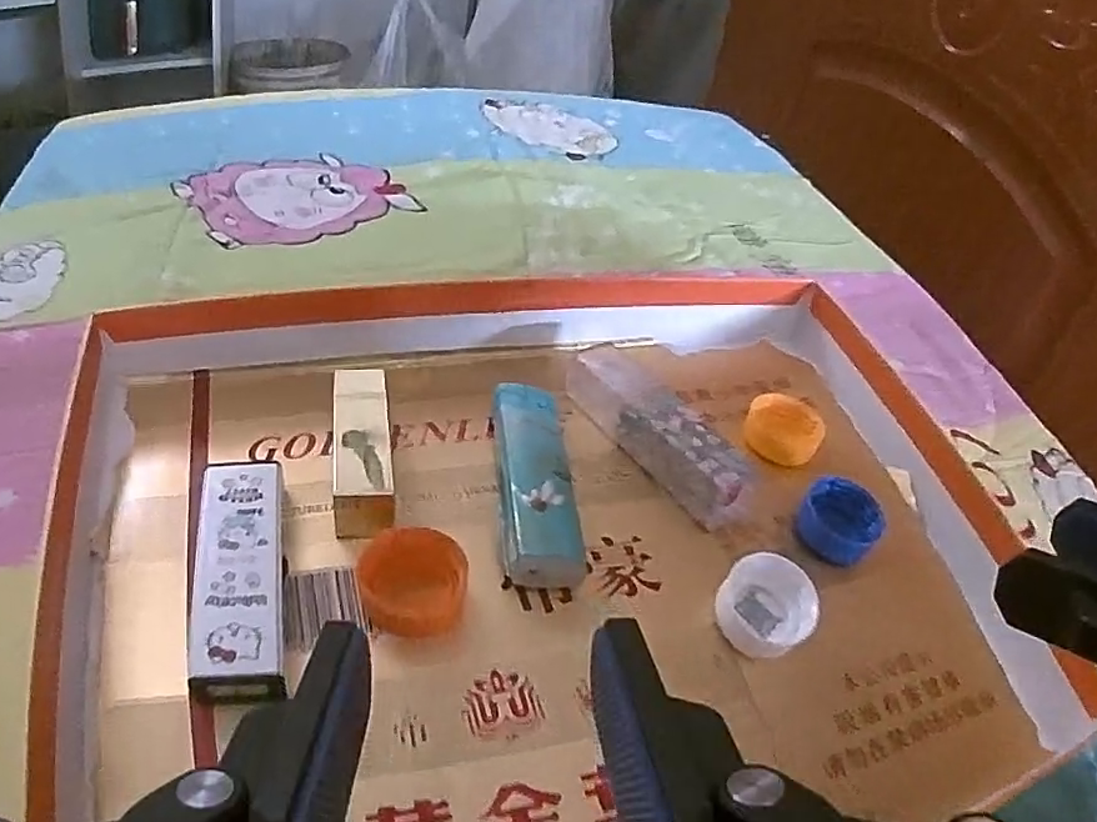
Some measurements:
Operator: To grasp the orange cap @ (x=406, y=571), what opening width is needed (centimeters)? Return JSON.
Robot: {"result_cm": 3.0}
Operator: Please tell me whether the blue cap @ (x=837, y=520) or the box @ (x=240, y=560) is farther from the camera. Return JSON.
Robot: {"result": "blue cap"}
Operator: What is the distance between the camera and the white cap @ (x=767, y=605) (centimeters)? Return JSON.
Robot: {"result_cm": 21.4}
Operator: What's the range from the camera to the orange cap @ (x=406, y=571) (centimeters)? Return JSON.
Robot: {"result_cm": 21.0}
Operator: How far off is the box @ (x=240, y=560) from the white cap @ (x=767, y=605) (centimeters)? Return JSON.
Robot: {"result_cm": 15.2}
